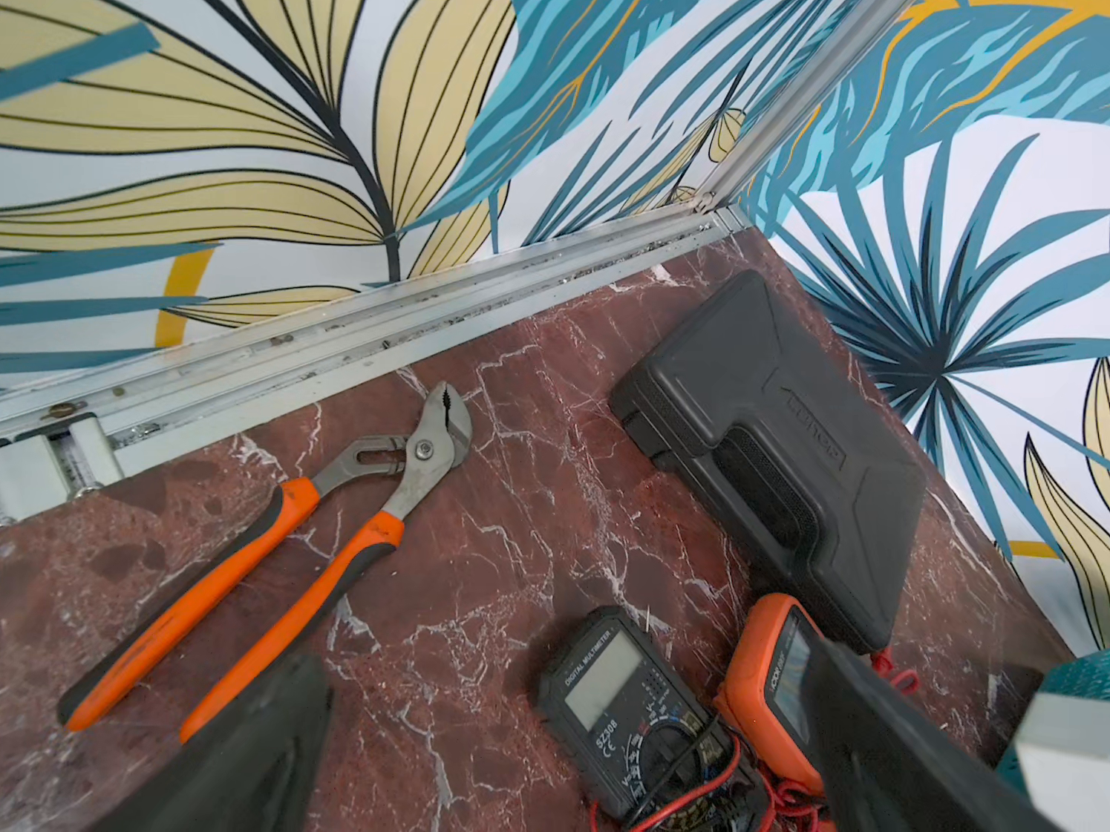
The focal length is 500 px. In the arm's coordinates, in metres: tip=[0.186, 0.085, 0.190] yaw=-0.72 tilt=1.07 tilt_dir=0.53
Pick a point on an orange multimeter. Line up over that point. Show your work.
Orange multimeter: pixel (759, 703)
Where the gripper would land: (370, 680)
Gap right in the picture ~ 0.198 m
Gap up in the picture ~ -0.010 m
Picture right, in the arm's axes = (cos(yaw), sin(yaw)) = (cos(-0.72), sin(-0.72)) = (0.752, -0.659)
Picture up, in the arm's axes = (-sin(yaw), cos(yaw)) = (0.659, 0.752)
Move = gap right * picture right + gap up * picture up = 0.198 * (0.752, -0.659) + (-0.010) * (0.659, 0.752) = (0.142, -0.138) m
Goal = tip + move = (0.186, 0.085) + (0.142, -0.138) = (0.328, -0.053) m
Distance to move = sqrt(0.142**2 + (-0.138)**2) = 0.198 m
Lined up before the move (within 0.02 m)? 0.198 >= 0.02, so no
